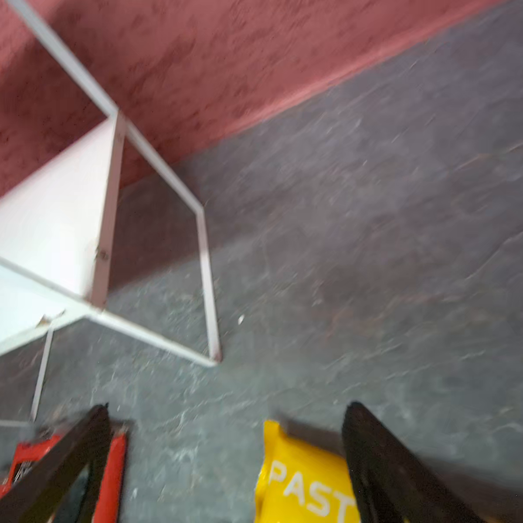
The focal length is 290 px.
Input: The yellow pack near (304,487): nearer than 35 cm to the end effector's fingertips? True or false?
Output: true
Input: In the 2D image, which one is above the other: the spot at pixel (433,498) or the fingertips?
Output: the fingertips
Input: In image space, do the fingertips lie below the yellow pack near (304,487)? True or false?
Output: false
